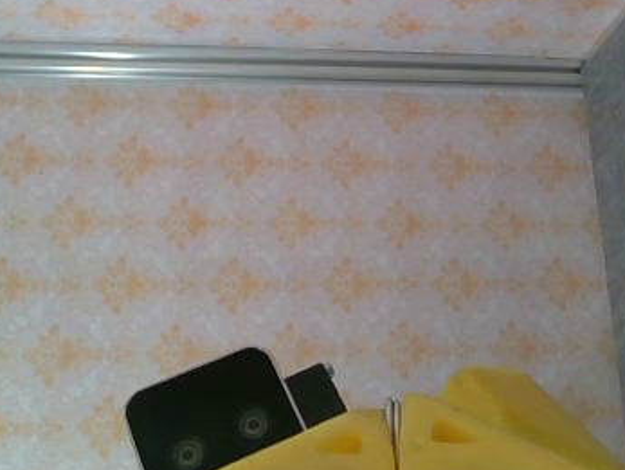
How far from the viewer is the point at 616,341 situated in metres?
0.719

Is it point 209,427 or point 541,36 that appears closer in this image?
point 209,427

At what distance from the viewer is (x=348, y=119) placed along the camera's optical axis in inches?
33.20

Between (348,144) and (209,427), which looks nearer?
(209,427)

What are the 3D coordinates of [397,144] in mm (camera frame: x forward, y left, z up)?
(837, -102, 108)

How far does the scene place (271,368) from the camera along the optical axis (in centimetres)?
20.8

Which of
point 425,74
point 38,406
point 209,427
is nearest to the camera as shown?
point 209,427

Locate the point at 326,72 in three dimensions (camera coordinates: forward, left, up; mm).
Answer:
(834, -18, 194)

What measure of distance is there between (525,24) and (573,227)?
24.8cm

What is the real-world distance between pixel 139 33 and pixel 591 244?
0.582m

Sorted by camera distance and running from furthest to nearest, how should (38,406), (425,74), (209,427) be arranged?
(425,74) → (38,406) → (209,427)

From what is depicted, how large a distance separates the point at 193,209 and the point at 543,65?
0.453 m

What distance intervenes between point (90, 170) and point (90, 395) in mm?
246

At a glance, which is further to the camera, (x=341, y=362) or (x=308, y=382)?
(x=341, y=362)

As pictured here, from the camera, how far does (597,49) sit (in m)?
0.752

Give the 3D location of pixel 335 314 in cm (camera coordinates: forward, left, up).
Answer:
(79.1, -2.8, -8.6)

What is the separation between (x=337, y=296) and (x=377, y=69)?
0.901 feet

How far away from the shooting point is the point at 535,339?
2.573 feet

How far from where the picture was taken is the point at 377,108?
847 mm

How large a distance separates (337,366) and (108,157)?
13.86 inches

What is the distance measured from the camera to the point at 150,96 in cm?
85.0

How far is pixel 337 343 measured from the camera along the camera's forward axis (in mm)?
784

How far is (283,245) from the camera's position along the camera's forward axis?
80.8 centimetres
